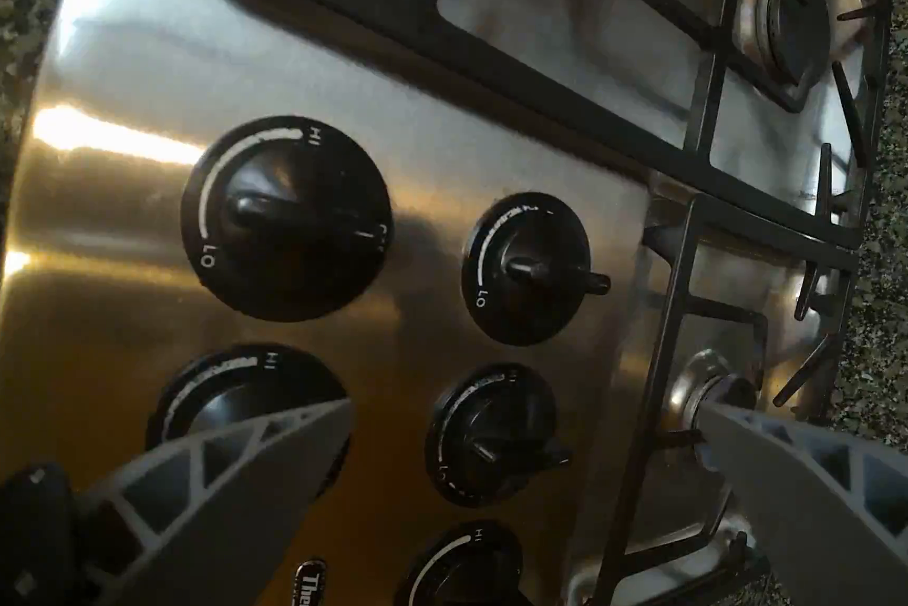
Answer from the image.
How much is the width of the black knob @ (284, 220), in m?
0.067 m wide.
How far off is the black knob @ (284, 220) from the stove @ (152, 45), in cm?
Looks like 6.8 cm.
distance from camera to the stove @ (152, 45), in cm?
I'd estimate 13.6 cm.
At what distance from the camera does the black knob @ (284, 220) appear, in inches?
About 5.6 in.
